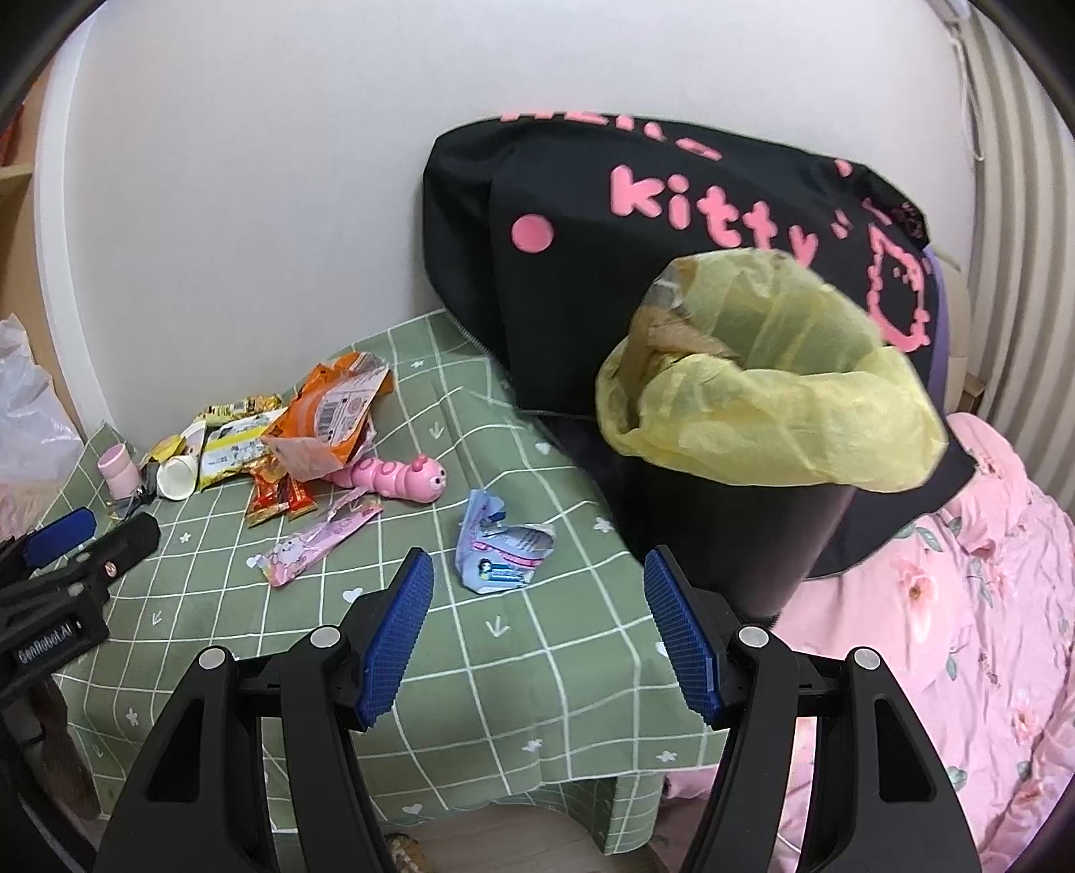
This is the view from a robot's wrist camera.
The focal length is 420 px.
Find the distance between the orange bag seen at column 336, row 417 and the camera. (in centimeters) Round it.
~32cm
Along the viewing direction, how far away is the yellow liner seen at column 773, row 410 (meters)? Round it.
~0.19m
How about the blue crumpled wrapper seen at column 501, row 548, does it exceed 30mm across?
Yes
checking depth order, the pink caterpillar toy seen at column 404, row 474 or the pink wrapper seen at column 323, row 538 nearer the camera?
The pink wrapper
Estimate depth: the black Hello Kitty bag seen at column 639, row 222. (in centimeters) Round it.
~35cm
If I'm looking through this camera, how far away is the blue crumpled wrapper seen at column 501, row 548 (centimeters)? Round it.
~28cm
